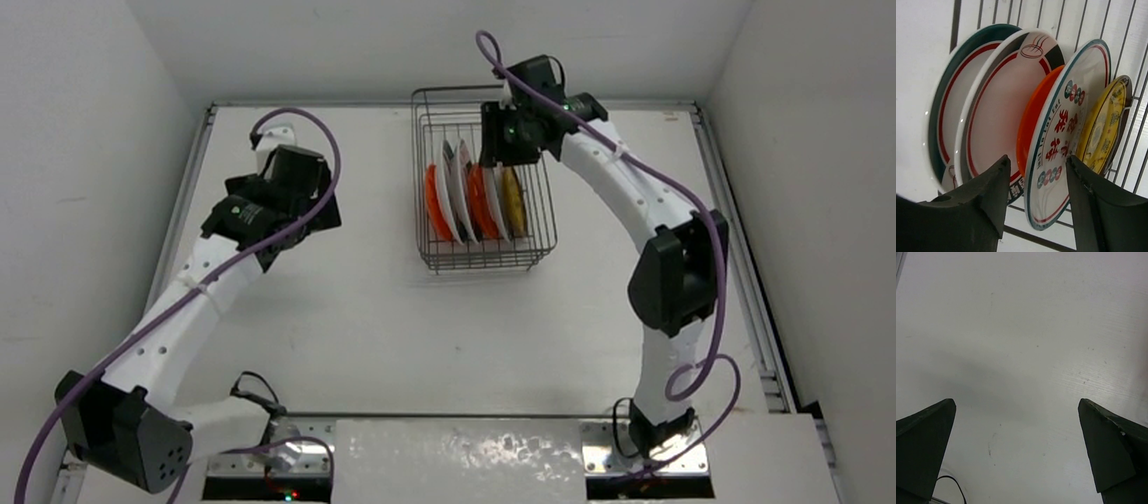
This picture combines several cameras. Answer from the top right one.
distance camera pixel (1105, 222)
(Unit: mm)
61 mm.
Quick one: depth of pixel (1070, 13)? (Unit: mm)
The camera is 293 mm from pixel (1070, 13).
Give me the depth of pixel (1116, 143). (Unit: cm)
28.9 cm or so.
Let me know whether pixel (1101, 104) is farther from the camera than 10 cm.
Yes
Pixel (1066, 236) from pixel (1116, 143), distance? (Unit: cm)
Close to 19.5 cm.
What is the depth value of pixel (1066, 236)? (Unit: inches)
Around 14.1 in.
